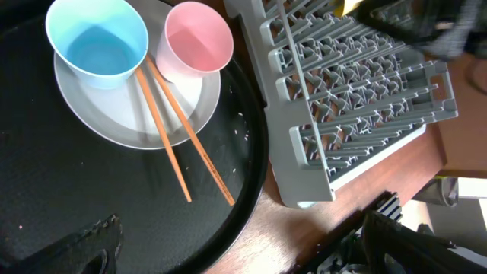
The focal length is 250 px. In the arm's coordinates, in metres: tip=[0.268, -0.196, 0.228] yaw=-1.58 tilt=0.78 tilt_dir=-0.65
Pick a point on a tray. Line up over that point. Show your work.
Tray: at (77, 179)
Going straight down, the gripper lands at: (142, 189)
Offset right in the picture ≈ -0.067 m
Offset up in the picture ≈ 0.012 m
Picture right, in the arm's axes = (cos(yaw), sin(yaw)) = (cos(-1.58), sin(-1.58)) = (-0.009, -1.000)
Picture up, in the arm's axes = (-sin(yaw), cos(yaw)) = (1.000, -0.009)
Move = offset right × picture right + offset up × picture up = -0.067 × (-0.009, -1.000) + 0.012 × (1.000, -0.009) = (0.013, 0.067) m
New position = tip + move = (0.268, -0.196) + (0.013, 0.067) = (0.281, -0.129) m
Distance to move = √(0.013² + 0.067²) = 0.068 m
Lined up before the move (within 0.02 m)? 0.068 ≥ 0.02, so no
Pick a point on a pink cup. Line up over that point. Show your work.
Pink cup: at (195, 49)
Going straight down, the gripper lands at: (142, 189)
Offset right in the picture ≈ 0.049 m
Offset up in the picture ≈ 0.178 m
Picture right, in the arm's axes = (cos(yaw), sin(yaw)) = (cos(-1.58), sin(-1.58)) = (-0.009, -1.000)
Picture up, in the arm's axes = (-sin(yaw), cos(yaw)) = (1.000, -0.009)
Move = offset right × picture right + offset up × picture up = 0.049 × (-0.009, -1.000) + 0.178 × (1.000, -0.009) = (0.178, -0.051) m
New position = tip + move = (0.268, -0.196) + (0.178, -0.051) = (0.446, -0.247) m
Distance to move = √(0.178² + (-0.051)²) = 0.185 m
Lined up before the move (within 0.02 m)? 0.185 ≥ 0.02, so no
